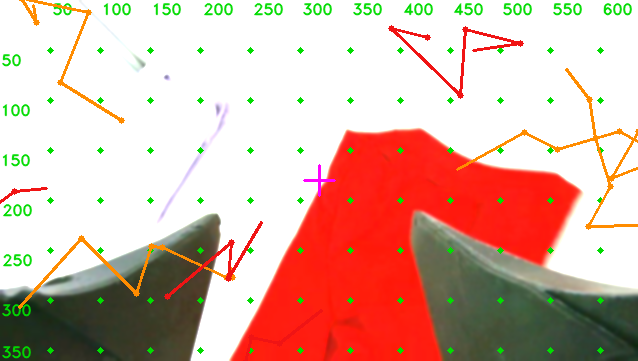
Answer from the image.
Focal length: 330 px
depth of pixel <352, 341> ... 30.9 centimetres.
